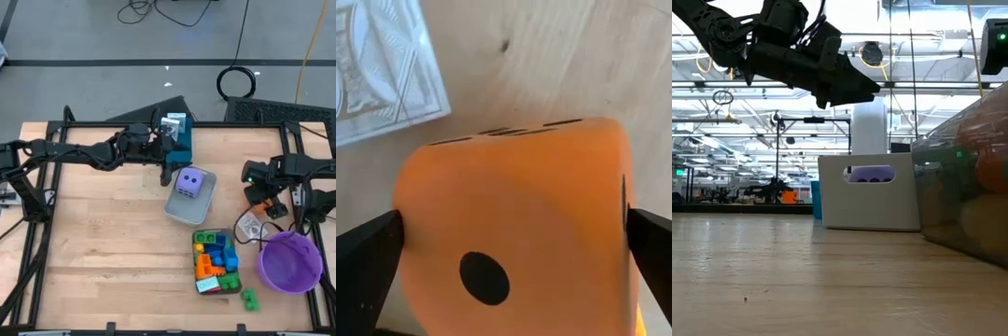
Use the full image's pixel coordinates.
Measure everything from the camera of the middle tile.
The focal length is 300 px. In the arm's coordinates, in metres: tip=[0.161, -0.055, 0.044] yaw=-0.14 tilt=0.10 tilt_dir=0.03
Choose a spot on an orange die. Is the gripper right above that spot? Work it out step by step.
Orange die: pixel (424, 201)
Going straight down, the gripper lands at: (515, 221)
Error right in the image ≈ -0.031 m
Error up in the image ≈ 0.011 m
Image right, in the arm's axes = (cos(yaw), sin(yaw)) = (cos(-0.14), sin(-0.14)) = (0.990, -0.140)
Image up, in the arm's axes = (-sin(yaw), cos(yaw)) = (0.140, 0.990)
Move = error right × image right + error up × image up = -0.031 × (0.990, -0.140) + 0.011 × (0.140, 0.990) = (-0.029, 0.015) m
New position = tip + move = (0.161, -0.055) + (-0.029, 0.015) = (0.132, -0.040) m
Distance to move = √((-0.029)² + 0.015²) = 0.033 m
Lined up (within 0.02 m)? 0.033 ≥ 0.02, so no
